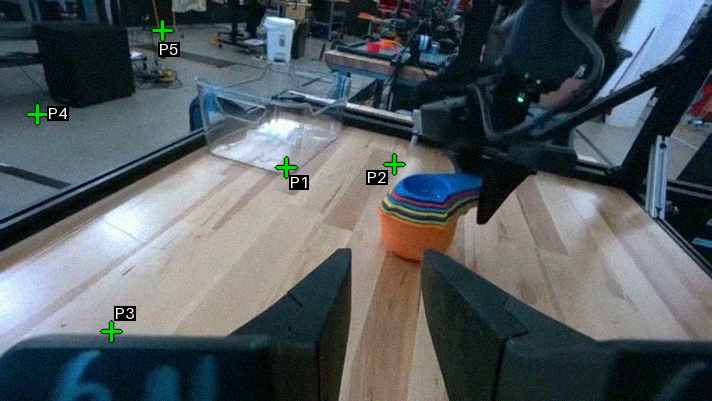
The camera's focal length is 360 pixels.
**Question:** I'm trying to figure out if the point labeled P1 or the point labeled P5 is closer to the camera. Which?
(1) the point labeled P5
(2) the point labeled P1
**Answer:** 2

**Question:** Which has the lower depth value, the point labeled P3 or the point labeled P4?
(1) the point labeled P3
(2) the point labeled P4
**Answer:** 1

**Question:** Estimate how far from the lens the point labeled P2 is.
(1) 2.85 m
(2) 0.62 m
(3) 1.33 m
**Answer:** 2

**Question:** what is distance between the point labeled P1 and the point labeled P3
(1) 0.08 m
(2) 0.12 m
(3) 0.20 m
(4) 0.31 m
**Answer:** 4

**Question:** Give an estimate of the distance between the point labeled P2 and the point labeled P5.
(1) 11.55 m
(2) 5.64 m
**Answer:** 2

